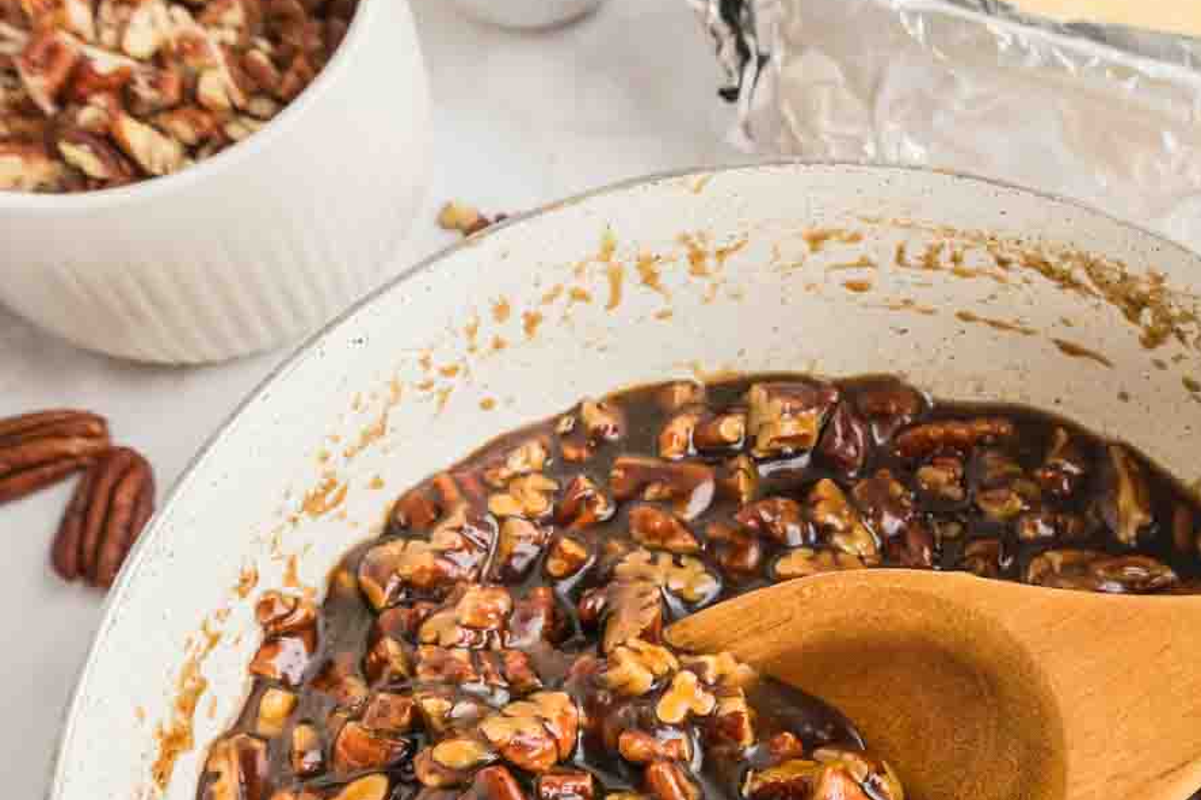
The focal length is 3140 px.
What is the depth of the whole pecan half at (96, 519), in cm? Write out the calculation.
Edge pixels: (134, 450), (67, 584)
Physical size ≈ 3.3 cm
Size in the image = sqrt((134 - 67)^2 + (584 - 450)^2) = 150 px
Distance from the camera = focal length * physical size / size in the image = 3140 * 3.3 / 150 = 69.1 cm
